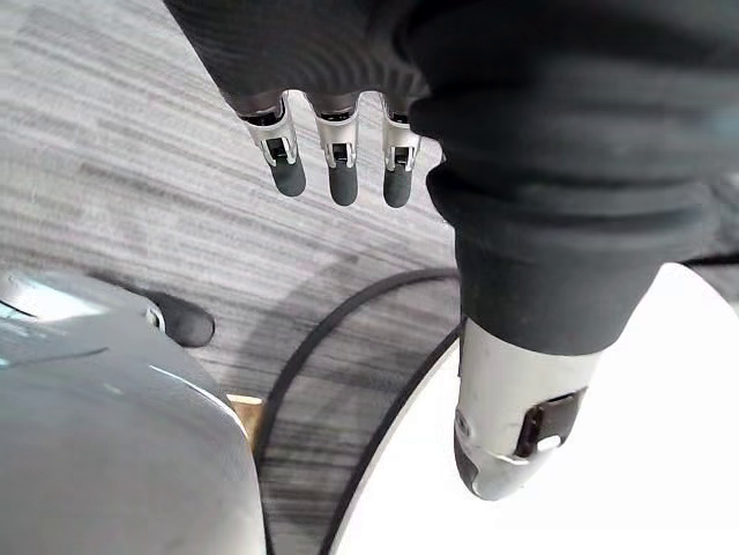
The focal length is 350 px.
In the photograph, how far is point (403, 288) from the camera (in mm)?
670

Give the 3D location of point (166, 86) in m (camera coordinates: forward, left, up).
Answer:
(0.508, 0.309, 0.293)

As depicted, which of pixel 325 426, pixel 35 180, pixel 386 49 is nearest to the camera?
pixel 386 49

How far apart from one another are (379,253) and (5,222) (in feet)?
1.717

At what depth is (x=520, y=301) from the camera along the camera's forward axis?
0.063 metres

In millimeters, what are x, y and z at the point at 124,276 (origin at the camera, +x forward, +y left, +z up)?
(491, 359, 16)

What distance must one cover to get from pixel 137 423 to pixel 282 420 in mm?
438

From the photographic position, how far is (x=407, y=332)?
67.1cm

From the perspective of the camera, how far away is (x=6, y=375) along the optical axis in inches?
6.29

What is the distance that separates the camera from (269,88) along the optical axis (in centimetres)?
9.5

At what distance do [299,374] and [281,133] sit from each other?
502mm

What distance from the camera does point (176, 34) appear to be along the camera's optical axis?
51.4 cm

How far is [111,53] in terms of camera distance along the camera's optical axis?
485 mm

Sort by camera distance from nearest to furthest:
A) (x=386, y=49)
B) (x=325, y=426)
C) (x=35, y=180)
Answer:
(x=386, y=49)
(x=35, y=180)
(x=325, y=426)

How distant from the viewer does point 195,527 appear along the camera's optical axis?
0.143 m

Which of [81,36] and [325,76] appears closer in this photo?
[325,76]

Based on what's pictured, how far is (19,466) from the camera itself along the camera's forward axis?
118mm

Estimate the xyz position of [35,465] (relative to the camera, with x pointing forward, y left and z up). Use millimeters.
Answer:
(122, 122, -63)

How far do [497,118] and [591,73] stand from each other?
0.012 m

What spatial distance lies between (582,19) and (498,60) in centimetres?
1.0

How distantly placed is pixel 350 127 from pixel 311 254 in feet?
1.517

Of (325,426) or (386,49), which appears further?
(325,426)

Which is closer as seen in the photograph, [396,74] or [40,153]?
[396,74]
